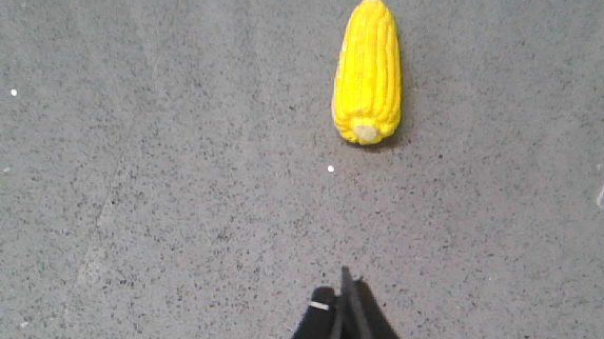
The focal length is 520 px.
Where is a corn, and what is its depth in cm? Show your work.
Position in the image: (366, 93)
Edges: (338, 69), (400, 72)
Span in the image = √((400 - 338)² + (72 - 69)²) = 62 px
Actual span ≈ 4.8 cm
Depth = focal length × actual span / span in the image = 520 × 4.8 / 62 = 40.3 cm
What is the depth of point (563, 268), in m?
0.325
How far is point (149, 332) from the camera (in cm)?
30.0
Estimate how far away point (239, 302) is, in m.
0.312
